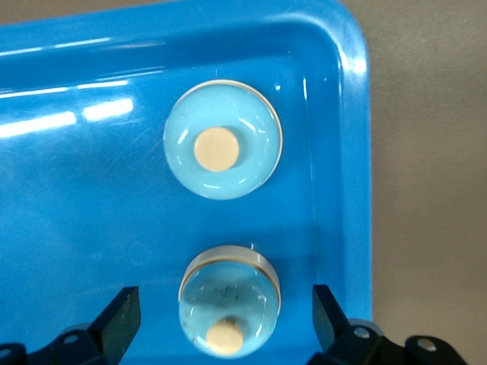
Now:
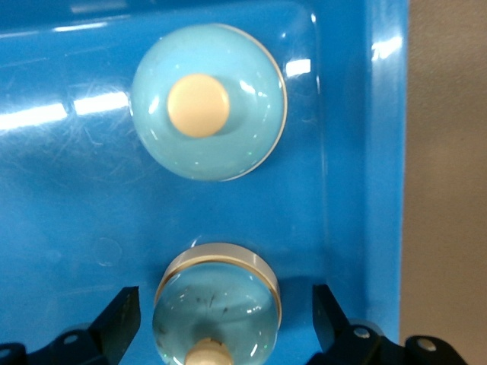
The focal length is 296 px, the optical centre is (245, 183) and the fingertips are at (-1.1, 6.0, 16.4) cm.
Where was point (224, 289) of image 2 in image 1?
[235, 282]
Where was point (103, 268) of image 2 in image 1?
[136, 267]
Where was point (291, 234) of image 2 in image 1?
[287, 237]
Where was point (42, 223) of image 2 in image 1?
[89, 232]
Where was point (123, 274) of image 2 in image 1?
[152, 271]
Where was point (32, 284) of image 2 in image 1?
[79, 280]
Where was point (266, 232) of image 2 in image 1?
[268, 235]
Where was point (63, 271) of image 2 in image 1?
[104, 269]
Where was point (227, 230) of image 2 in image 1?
[237, 234]
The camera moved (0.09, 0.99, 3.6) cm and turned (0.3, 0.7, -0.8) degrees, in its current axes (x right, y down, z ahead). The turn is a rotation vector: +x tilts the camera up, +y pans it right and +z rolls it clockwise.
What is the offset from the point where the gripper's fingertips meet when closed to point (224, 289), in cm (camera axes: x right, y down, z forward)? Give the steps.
Match in image 1: (235, 282)
Lens distortion: small
With the camera's turn undone = (235, 282) rotated by (-0.3, -0.7, 0.8) degrees = (230, 284)
Parallax in x = 230 − 224 = 6 px, too small to triangulate
Depth ≈ 12.3 cm
Right of the camera = (x − centre x) × depth / focal length = (224 − 245) × 12.3 / 296 = -0.9 cm
Down from the camera = (y − centre y) × depth / focal length = (289 − 183) × 12.3 / 296 = 4.4 cm
From the fingertips = (right, down, depth) − fingertips = (-0.9, 4.4, 12.3) − (-1.1, 6.0, 16.4) = (0.2, -1.6, -4.1) cm
Is that point where the fingertips would close? no
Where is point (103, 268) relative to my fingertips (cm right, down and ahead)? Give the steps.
Match in image 1: (136, 267)
Lens distortion: small
With the camera's turn undone = (136, 267) rotated by (-0.3, -0.7, 0.8) degrees = (131, 268)
Parallax in x = 131 − 103 = 28 px
Pixels from centre = 131 − 245 = -114 px
Depth = (focal length × move right − pixels from centre × move ahead) / parallax = (296 × 0.09 − (-114) × 3.6) / 28 = (26.64 − (-410.4)) / 28 = 437.04 / 28 = 15.6 cm
Right of the camera = (x − centre x) × depth / focal length = (103 − 245) × 15.6 / 296 = -7.5 cm
Down from the camera = (y − centre y) × depth / focal length = (268 − 183) × 15.6 / 296 = 4.5 cm
From the fingertips = (right, down, depth) − fingertips = (-7.5, 4.5, 15.6) − (-1.1, 6.0, 16.4) = (-6.4, -1.5, -0.8) cm
Is that point where the fingertips would close? no
